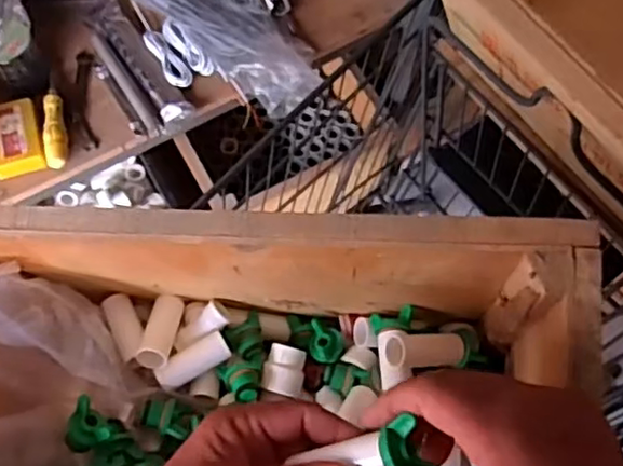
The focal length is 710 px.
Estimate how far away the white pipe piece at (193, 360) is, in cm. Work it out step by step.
Endpoints: (158, 383), (226, 342)
Real span ≈ 5.9 cm
Span in pixels = √((226 − 158)² + (383 − 342)²) = 79 px
Depth = focal length × real span ÷ span in pixels = 710 × 5.9 ÷ 79 = 53.0 cm
